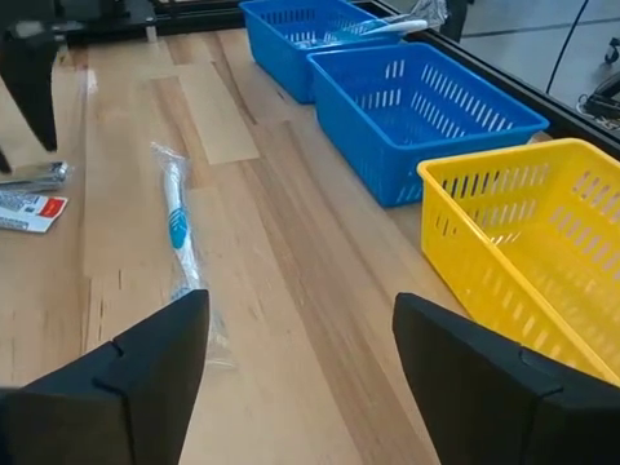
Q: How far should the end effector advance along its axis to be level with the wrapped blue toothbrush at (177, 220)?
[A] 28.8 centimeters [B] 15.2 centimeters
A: [B]
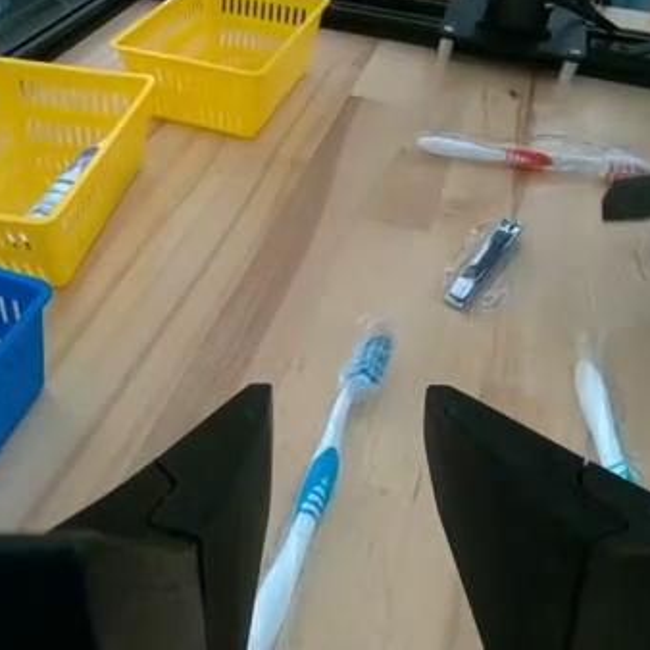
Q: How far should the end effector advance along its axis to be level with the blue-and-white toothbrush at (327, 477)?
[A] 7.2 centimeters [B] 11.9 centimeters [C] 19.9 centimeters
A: [B]
